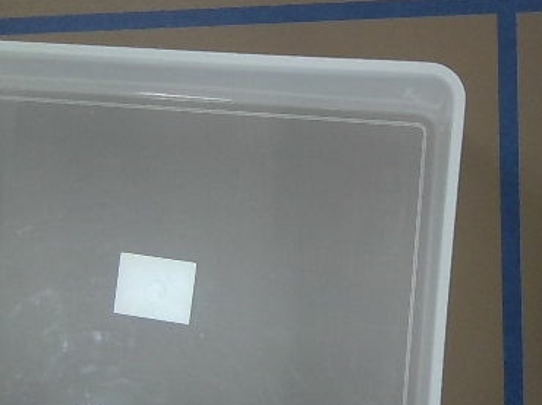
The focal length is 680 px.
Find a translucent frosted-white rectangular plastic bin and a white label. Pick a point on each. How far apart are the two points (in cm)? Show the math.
Translucent frosted-white rectangular plastic bin: pixel (167, 260), depth ~ 38.6 cm
White label: pixel (154, 285), depth ~ 38.7 cm
Difference in the image plane ~ 1.6 cm
Depth difference = 38.7 - 38.6 = 0.1 cm
Straight-line distance = sqrt(difference in the image plane**2 + depth difference**2) = sqrt(1.6**2 + 0.1**2) = 1.6 cm
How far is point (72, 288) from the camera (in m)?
0.393
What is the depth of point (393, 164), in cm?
37.1
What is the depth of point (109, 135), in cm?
39.1
